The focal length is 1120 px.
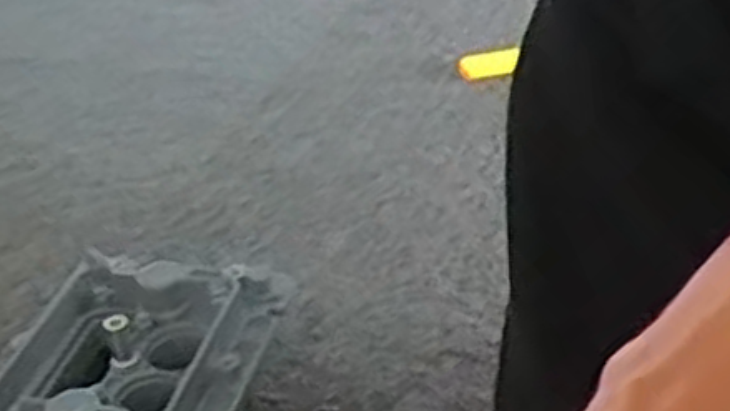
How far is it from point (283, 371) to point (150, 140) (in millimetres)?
276

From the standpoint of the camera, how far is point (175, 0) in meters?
0.975

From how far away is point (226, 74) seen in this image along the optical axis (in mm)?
840

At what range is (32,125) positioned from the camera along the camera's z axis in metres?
0.810

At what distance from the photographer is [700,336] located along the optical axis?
28.9 cm

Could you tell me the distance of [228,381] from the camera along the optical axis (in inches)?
18.60

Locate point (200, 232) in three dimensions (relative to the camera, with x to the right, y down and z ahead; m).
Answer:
(-0.098, 0.016, 0.665)

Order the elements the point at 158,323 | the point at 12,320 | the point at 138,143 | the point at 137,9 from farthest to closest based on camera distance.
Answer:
the point at 137,9 > the point at 138,143 > the point at 12,320 > the point at 158,323

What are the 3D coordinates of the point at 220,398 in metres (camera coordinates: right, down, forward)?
(-0.060, 0.081, 0.464)

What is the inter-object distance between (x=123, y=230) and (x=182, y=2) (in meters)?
0.358

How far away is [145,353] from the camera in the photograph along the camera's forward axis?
20.09 inches

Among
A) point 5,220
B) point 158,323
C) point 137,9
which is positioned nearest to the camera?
point 158,323

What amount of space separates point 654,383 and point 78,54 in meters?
0.700

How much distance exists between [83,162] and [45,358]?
10.45 inches

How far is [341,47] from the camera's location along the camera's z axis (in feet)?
2.880

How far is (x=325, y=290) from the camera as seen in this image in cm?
60.0

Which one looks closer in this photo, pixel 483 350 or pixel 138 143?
pixel 483 350

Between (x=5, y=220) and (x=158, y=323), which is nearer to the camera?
(x=158, y=323)

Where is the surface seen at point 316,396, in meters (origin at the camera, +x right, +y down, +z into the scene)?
(-0.023, 0.091, 0.529)

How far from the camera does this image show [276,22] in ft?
2.993

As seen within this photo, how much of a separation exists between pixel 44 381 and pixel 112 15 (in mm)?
519

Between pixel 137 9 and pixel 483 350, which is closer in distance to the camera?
pixel 483 350

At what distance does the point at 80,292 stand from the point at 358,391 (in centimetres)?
13.9
